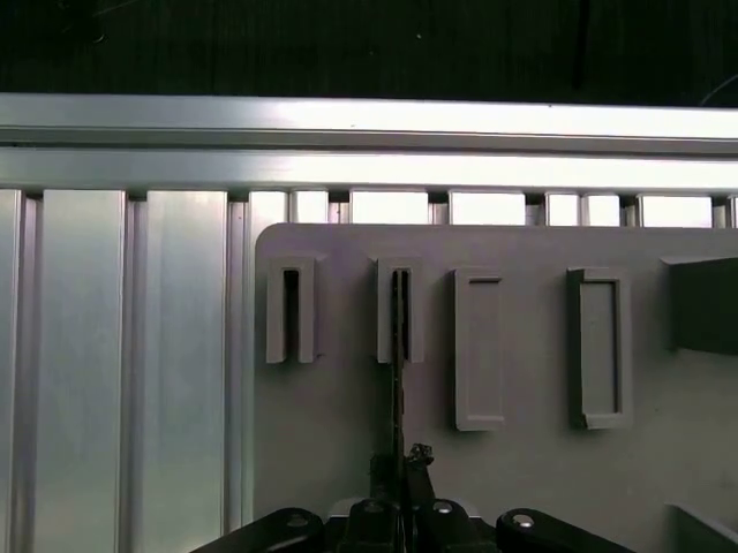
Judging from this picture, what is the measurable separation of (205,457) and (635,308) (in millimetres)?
177

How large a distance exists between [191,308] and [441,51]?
41.13 inches

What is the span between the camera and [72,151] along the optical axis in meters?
0.176

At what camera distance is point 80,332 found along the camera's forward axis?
17.4 cm

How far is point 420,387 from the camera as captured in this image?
6.82 inches

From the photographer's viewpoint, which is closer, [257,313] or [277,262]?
[277,262]

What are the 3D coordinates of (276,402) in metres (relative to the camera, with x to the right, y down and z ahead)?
(-0.034, 0.045, 0.171)

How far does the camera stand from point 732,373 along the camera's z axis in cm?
17.9

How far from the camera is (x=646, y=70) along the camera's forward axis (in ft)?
3.499

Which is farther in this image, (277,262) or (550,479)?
(550,479)

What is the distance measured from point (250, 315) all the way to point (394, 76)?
98.3cm

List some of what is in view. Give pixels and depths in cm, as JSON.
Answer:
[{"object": "grey fixture plate", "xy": [519, 483], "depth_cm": 17.4}]

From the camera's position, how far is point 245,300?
17.6cm

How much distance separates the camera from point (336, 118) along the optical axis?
0.181 meters

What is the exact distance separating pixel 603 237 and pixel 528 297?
39 millimetres

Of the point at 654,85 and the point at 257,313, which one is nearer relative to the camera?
the point at 257,313

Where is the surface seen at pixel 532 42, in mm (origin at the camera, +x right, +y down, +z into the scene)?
(383, -560, 1052)

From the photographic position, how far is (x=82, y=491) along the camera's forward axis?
0.172 meters
